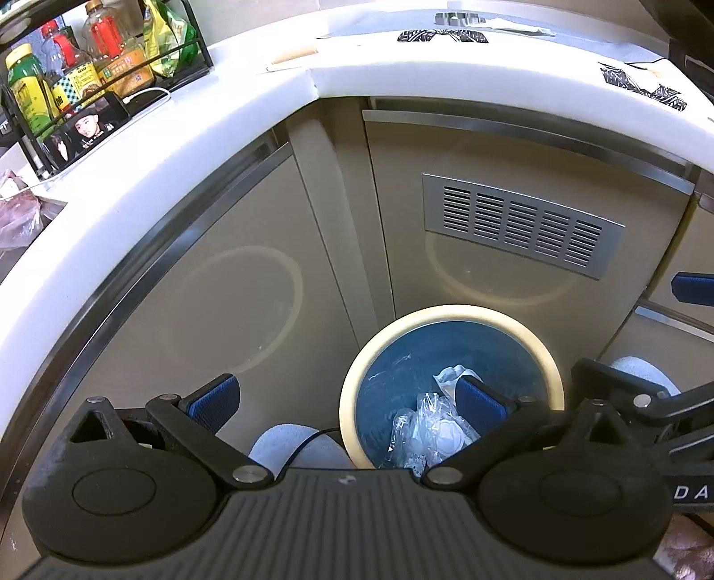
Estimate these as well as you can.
Operator: Checking: how far is pixel (579, 230) from my camera right now (mm)? Answer in a sentence.
Robot: In this image, the depth of pixel (579, 230) is roughly 287 millimeters.
Operator: Distance of pixel (368, 542) from the lens (mm)? Answer in a sentence.
Robot: From where the picture was taken, pixel (368, 542) is about 42 millimeters away.
Operator: Pixel (384, 151) — depth (mm)? Answer in a sentence.
Robot: By my estimate, pixel (384, 151) is 346 millimeters from the camera.
Operator: What's the 3D distance pixel (478, 204) to pixel (113, 396) (mm)? Answer in a sentence.
Robot: The distance of pixel (478, 204) from pixel (113, 396) is about 396 millimeters.
